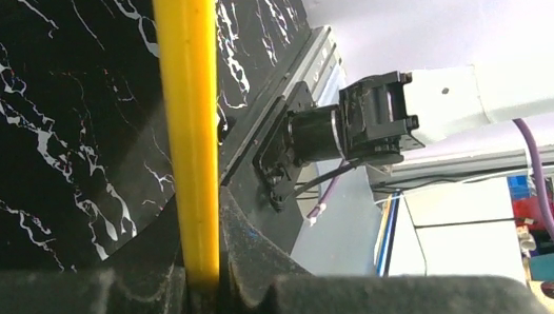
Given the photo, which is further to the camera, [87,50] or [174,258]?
[87,50]

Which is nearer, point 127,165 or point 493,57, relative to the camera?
point 127,165

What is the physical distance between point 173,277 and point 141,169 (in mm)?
252

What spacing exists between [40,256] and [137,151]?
0.342ft

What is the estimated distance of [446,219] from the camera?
360.2 centimetres

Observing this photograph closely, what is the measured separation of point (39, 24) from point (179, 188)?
23.9cm

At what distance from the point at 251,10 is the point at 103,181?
12.49 inches

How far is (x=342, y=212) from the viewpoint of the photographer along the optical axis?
0.694m

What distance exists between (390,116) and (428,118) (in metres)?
0.034

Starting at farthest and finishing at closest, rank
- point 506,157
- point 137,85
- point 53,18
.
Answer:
point 506,157
point 137,85
point 53,18

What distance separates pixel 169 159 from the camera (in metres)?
0.344

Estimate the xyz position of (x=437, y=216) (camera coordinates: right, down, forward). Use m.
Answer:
(1.183, 0.442, 3.628)

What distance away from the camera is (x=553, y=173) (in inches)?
31.05

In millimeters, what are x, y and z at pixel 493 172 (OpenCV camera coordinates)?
(355, 24, 815)

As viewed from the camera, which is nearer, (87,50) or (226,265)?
(226,265)

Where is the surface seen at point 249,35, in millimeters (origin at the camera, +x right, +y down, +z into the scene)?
(-32, -137, 509)

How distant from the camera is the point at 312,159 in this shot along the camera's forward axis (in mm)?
536

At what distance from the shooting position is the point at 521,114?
1.411 ft

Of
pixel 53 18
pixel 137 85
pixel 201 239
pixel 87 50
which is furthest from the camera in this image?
pixel 137 85

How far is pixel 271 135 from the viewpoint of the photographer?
0.503 m

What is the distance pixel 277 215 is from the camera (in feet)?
1.628

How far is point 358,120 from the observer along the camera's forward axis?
1.581ft

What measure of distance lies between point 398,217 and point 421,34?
1.179 feet
